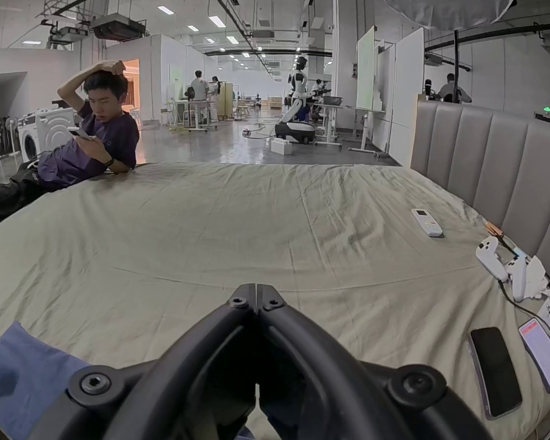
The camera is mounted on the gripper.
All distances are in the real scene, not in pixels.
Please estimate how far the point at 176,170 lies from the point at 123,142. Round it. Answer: 28 cm
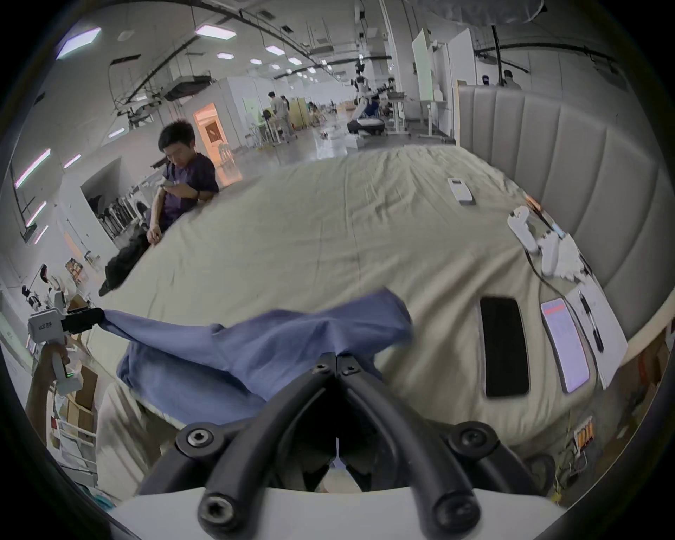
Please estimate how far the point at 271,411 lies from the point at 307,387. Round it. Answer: 2 cm
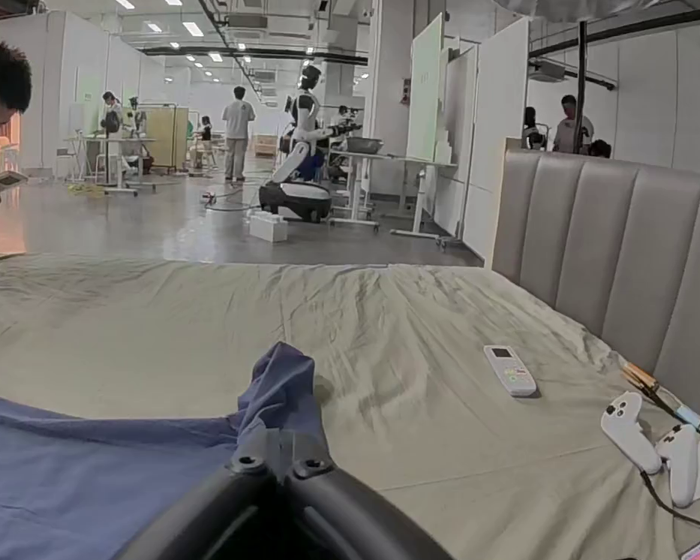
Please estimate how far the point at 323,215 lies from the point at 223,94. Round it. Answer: 320 cm
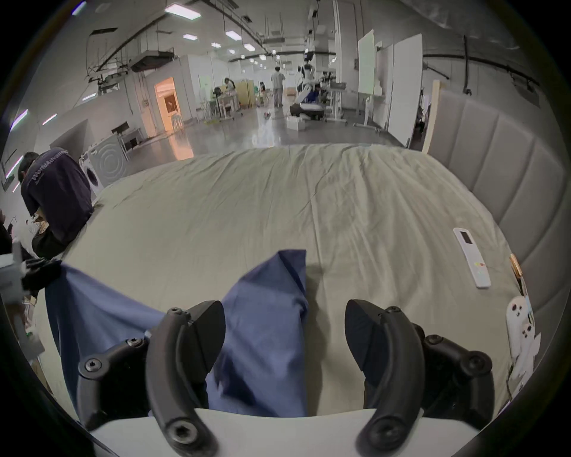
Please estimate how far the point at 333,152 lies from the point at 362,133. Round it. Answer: 230 cm
